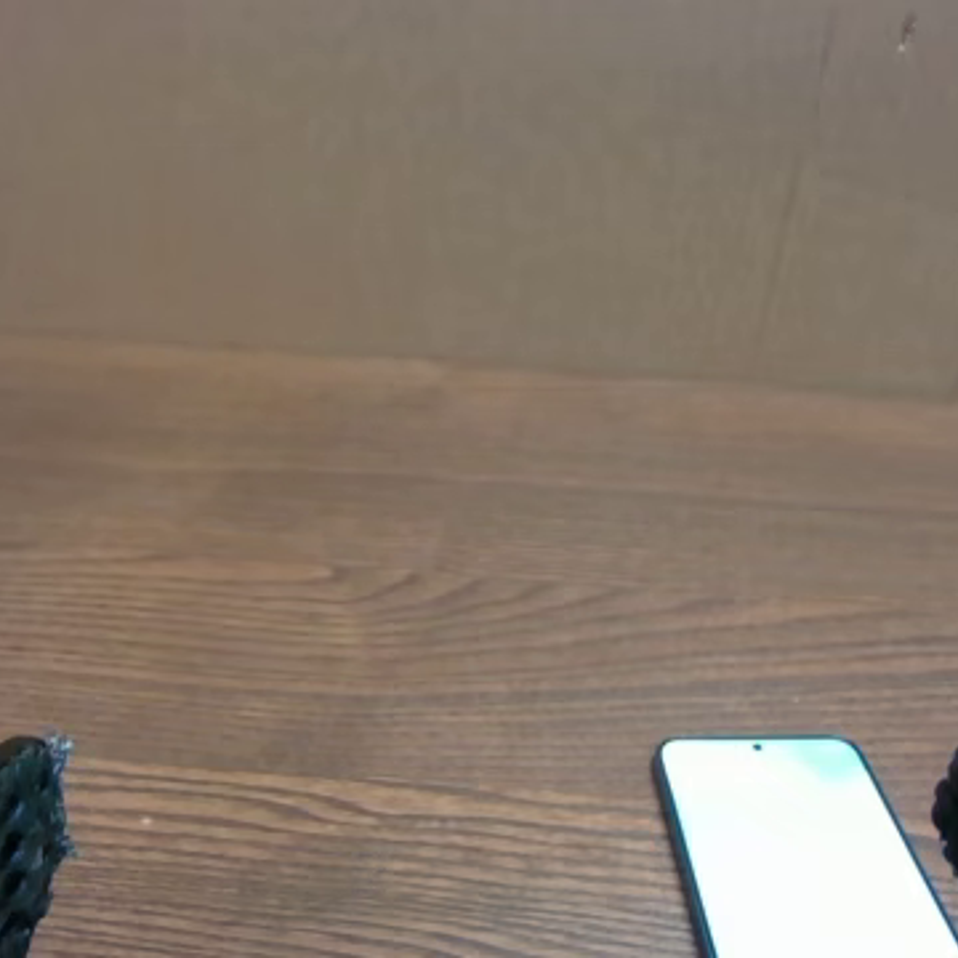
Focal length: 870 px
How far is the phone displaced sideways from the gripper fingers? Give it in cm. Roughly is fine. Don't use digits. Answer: Right by ten centimetres
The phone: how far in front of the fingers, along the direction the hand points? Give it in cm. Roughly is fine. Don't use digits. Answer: Twelve centimetres
